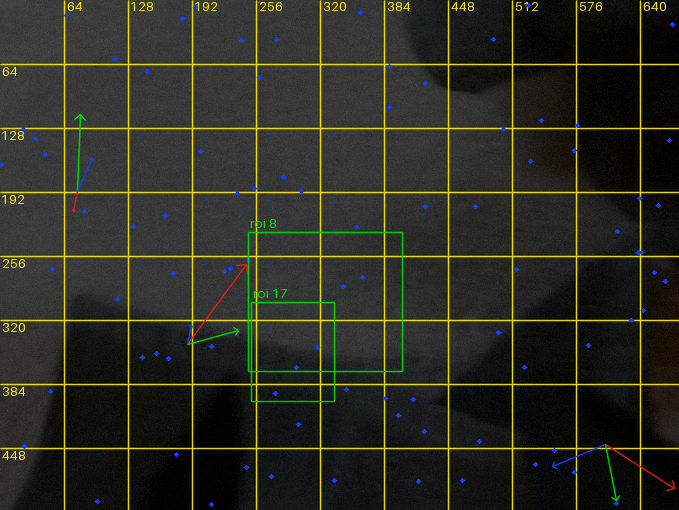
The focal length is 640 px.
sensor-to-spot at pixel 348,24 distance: 0.261 meters.
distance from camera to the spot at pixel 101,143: 0.309 meters.
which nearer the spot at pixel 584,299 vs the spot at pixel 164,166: The spot at pixel 584,299.
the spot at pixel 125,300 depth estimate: 0.293 meters.
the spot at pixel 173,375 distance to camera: 0.275 meters.
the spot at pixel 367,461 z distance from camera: 0.240 meters.
